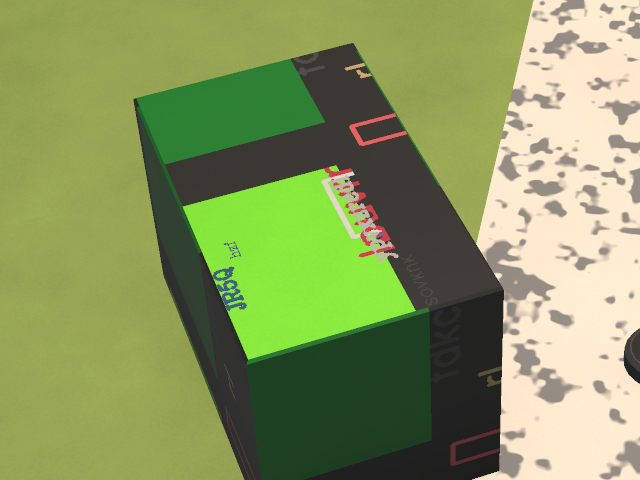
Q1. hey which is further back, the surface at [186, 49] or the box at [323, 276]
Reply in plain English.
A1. As for the surface at [186, 49] and the box at [323, 276], the farther away is the surface at [186, 49].

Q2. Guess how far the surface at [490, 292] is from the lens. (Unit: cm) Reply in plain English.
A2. The distance between the lens and the surface at [490, 292] is 43.3 centimetres.

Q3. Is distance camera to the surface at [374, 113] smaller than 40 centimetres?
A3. no

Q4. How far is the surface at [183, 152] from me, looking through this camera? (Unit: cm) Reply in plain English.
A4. Relative to the camera, the surface at [183, 152] sits at a depth of 48.0 centimetres.

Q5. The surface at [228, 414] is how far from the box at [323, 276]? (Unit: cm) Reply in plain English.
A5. Measured in 3D, the distance from the box at [323, 276] to the surface at [228, 414] is 6.5 centimetres.

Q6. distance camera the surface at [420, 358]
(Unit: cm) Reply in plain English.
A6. From where the picture was taken, the surface at [420, 358] is about 44.1 centimetres away.

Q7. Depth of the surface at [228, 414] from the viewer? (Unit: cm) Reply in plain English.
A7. The surface at [228, 414] lies at roughly 48.3 centimetres from the camera.

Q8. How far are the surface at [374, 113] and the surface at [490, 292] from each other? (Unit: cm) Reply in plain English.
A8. The real-world distance between the surface at [374, 113] and the surface at [490, 292] is approximately 8.0 centimetres.

